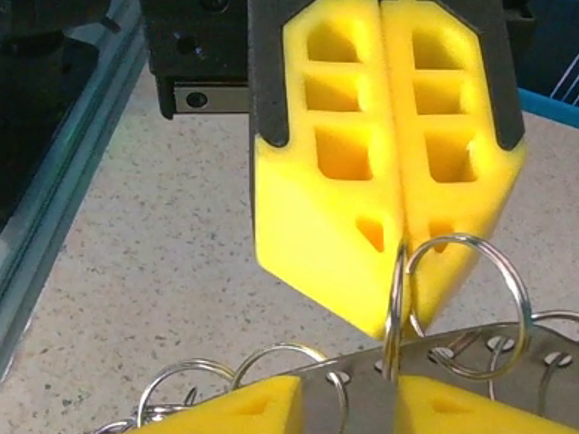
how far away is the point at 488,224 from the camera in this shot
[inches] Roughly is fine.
4 in
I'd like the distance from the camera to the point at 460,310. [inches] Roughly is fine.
17 in
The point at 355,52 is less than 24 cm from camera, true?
yep
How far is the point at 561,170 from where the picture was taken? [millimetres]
609 mm
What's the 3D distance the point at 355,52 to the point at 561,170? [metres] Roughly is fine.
0.57 m
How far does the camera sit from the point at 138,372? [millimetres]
322 mm
